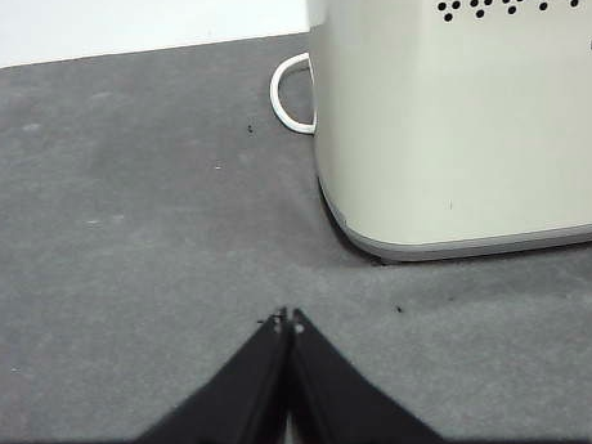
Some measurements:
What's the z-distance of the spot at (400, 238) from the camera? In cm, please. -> about 31.1 cm
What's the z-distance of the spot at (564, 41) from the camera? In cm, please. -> about 25.3 cm
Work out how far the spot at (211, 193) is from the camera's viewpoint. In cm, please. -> about 42.3 cm
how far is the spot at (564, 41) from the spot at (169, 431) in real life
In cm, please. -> about 24.2 cm
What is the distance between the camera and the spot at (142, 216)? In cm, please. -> about 40.5 cm
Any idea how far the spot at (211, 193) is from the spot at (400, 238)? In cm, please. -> about 16.4 cm
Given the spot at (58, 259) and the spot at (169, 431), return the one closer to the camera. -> the spot at (169, 431)
